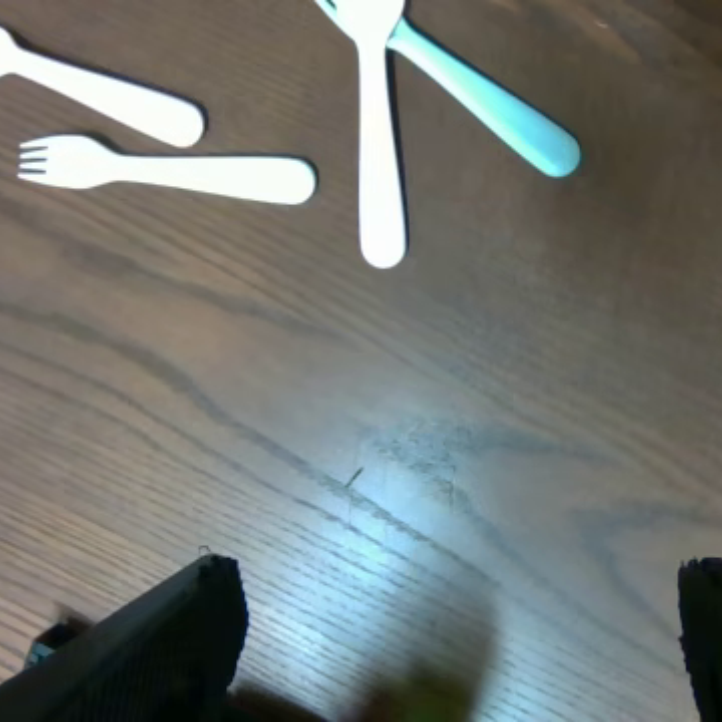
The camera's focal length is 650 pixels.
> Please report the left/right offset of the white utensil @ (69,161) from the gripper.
Something like 0.200 m to the left.
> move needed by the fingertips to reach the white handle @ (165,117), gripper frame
That's 0.147 m to the left, 0.039 m up and 0.280 m forward.
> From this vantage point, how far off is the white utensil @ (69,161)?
Maybe 0.336 m.
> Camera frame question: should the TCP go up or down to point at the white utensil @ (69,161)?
Up, as the camera sees it.
